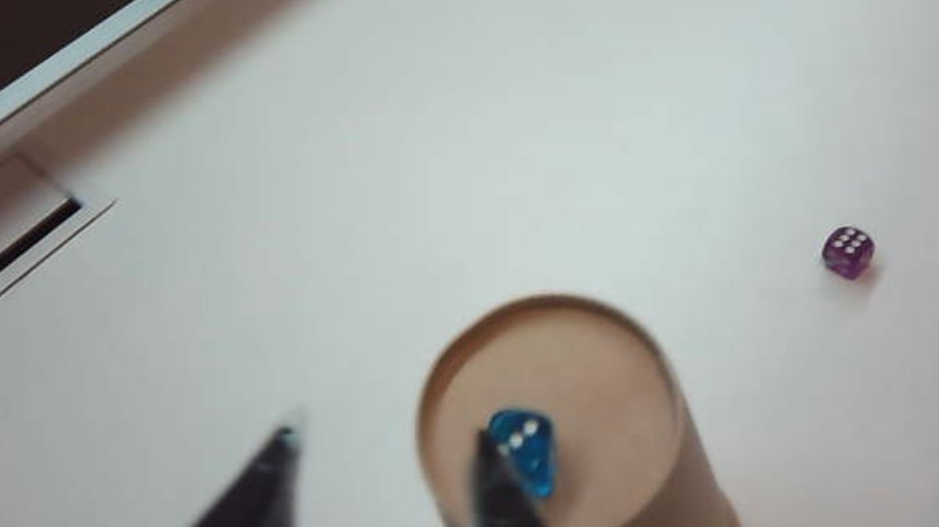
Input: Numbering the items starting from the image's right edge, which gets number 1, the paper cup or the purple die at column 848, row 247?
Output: The purple die.
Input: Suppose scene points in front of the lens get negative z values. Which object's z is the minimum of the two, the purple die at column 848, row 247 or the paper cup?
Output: The purple die.
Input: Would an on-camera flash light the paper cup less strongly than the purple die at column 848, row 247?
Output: No.
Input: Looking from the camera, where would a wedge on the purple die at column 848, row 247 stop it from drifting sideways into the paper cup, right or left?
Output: Left.
